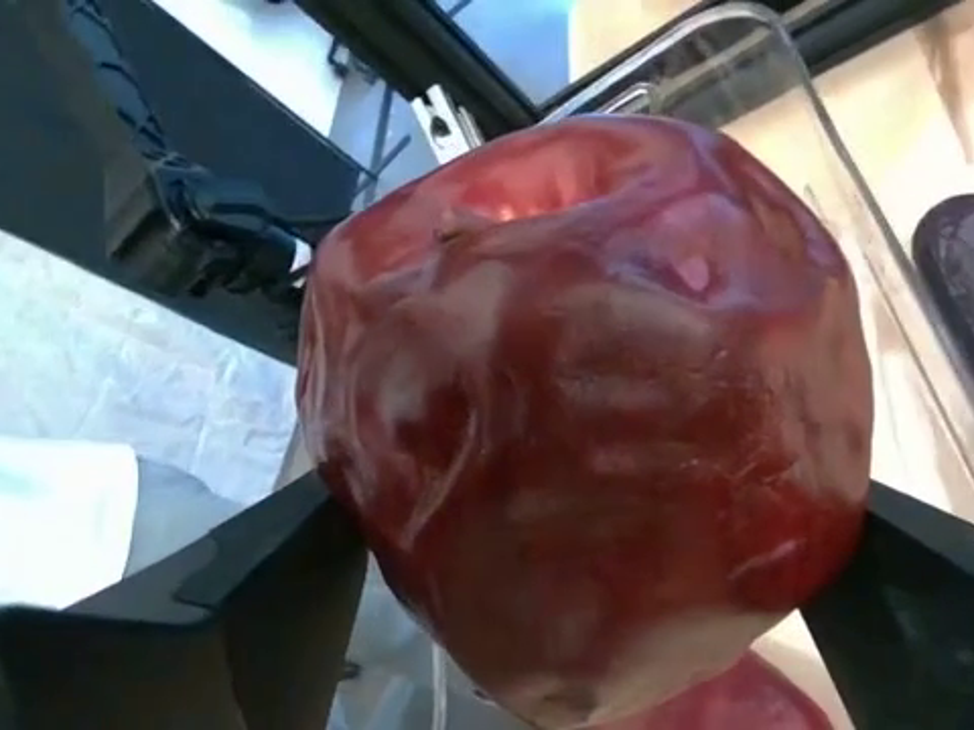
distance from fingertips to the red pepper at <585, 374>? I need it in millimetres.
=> 44 millimetres
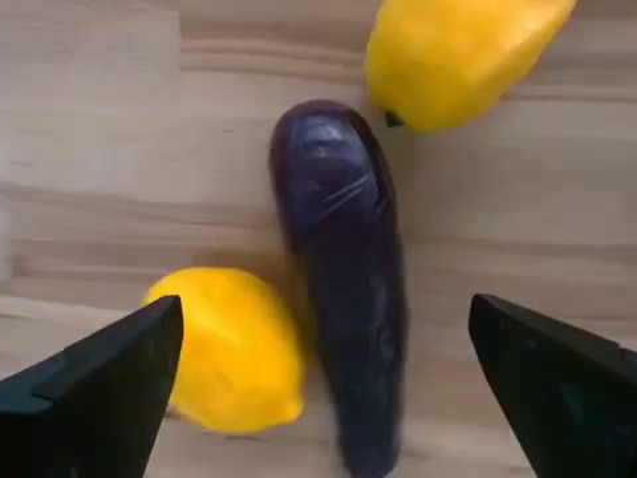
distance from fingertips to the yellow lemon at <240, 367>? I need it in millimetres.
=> 54 millimetres
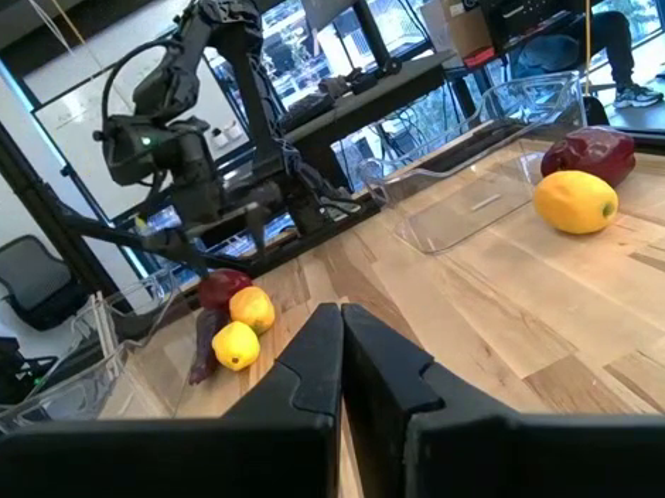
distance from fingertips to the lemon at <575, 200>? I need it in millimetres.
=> 387 millimetres
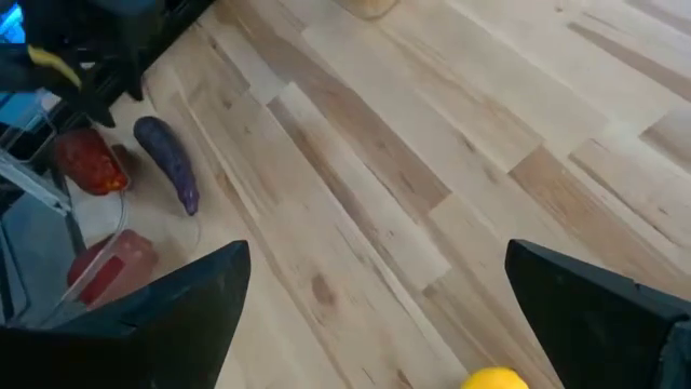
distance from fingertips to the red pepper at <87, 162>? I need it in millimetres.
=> 447 millimetres
